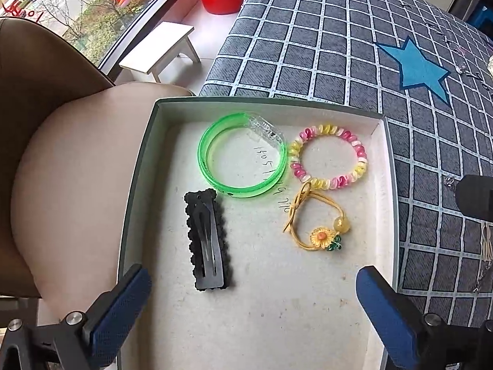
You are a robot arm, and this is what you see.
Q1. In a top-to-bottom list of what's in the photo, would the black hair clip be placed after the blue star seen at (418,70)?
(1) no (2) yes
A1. 2

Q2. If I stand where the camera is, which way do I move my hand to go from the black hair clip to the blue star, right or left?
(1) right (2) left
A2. 1

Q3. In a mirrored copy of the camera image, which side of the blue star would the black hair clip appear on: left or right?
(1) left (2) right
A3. 2

